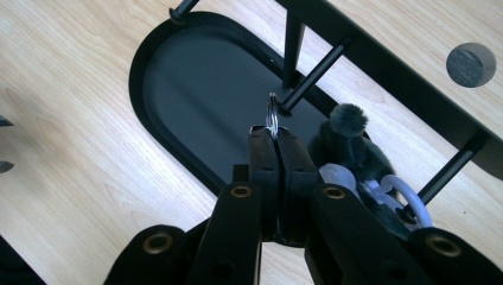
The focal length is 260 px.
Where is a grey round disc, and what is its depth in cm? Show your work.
Location: (471, 64)
Endpoints: (471, 43), (471, 87)
Size in the image = 87 - 43 = 44 px
Actual size ≈ 4.9 cm
Distance from the camera = focal length × actual size / size in the image = 260 × 4.9 / 44 = 29.0 cm
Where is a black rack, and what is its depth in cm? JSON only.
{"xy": [386, 65], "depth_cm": 10.3}
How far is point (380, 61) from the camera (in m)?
0.103
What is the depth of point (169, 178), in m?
0.304
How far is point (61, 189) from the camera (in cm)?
31.8
